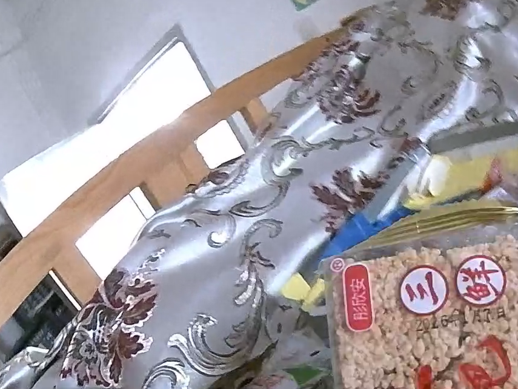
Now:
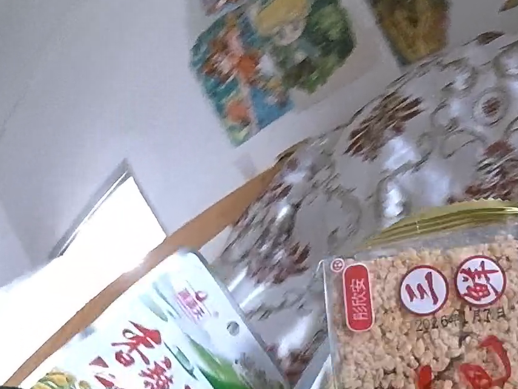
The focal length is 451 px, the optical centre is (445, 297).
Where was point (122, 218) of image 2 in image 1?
[167, 82]
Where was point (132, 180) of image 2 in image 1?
[182, 45]
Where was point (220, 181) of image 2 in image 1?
[277, 43]
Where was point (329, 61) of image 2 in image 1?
out of view
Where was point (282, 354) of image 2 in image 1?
[354, 178]
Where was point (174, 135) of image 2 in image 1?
out of view
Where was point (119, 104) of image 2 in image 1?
out of view
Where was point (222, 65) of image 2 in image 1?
out of view
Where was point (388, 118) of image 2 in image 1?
out of view
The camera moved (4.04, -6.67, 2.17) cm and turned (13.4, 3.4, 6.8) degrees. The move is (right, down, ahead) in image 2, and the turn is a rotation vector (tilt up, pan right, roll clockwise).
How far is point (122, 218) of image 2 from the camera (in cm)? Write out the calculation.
Same point in image 1: (167, 82)
Lens distortion: too large to triangulate
Depth ≈ 142.1 cm
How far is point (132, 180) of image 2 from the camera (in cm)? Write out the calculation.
Same point in image 1: (182, 45)
Lens distortion: too large to triangulate
Depth ≈ 132.1 cm
